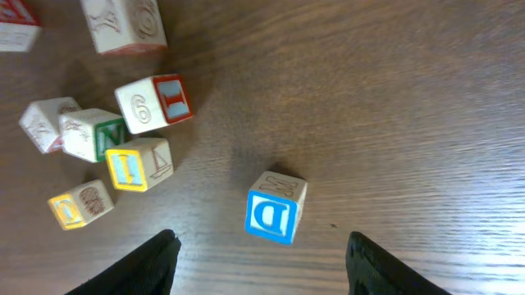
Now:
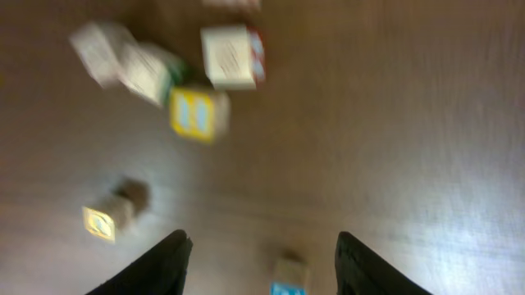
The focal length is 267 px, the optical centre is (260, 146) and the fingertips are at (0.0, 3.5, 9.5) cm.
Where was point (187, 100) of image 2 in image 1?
[120, 159]
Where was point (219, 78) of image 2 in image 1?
[138, 129]
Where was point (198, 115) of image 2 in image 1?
[133, 170]
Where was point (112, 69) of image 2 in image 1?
[54, 140]
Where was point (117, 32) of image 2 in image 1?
[58, 105]
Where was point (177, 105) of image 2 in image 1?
[113, 166]
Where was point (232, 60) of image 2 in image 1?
[145, 111]
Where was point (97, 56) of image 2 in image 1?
[40, 132]
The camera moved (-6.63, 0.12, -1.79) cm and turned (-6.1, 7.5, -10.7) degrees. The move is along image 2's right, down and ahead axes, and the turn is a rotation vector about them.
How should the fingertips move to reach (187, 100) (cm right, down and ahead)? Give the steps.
Match in image 1: (120, 159)
Lens distortion: small
With the camera's turn undone = (120, 159) rotated by (6.1, -7.5, 10.7) degrees = (74, 98)
Shift in x = 74 − 187 = -113 px
Pixels from centre = 74 − 260 = -186 px
Depth = (focal length × move right − pixels from centre × move ahead) / shift = (267 × (-6.63) − (-186) × (-1.79)) / (-113) = (-1770.21 − 332.94) / (-113) = -2103.15 / (-113) = 18.6 cm
Right of the camera = (x − centre x) × depth / focal length = (187 − 260) × 18.6 / 267 = -5.1 cm
Down from the camera = (y − centre y) × depth / focal length = (100 − 146) × 18.6 / 267 = -3.2 cm
From the fingertips = (right, down, depth) − fingertips = (-5.1, -3.2, 18.6) − (0.0, 3.5, 9.5) = (-5.1, -6.7, 9.1) cm
Between the fingers? no
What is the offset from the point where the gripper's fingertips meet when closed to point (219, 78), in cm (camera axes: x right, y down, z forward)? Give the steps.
Match in image 1: (138, 129)
Lens distortion: small
With the camera's turn undone = (138, 129) rotated by (6.1, -7.5, 10.7) degrees = (99, 70)
Shift in x = 99 − 219 = -120 px
Pixels from centre = 99 − 260 = -161 px
Depth = (focal length × move right − pixels from centre × move ahead) / shift = (267 × (-6.63) − (-161) × (-1.79)) / (-120) = (-1770.21 − 288.19) / (-120) = -2058.4 / (-120) = 17.2 cm
Right of the camera = (x − centre x) × depth / focal length = (219 − 260) × 17.2 / 267 = -2.6 cm
Down from the camera = (y − centre y) × depth / focal length = (78 − 146) × 17.2 / 267 = -4.4 cm
From the fingertips = (right, down, depth) − fingertips = (-2.6, -4.4, 17.2) − (0.0, 3.5, 9.5) = (-2.6, -7.9, 7.7) cm
Between the fingers? no
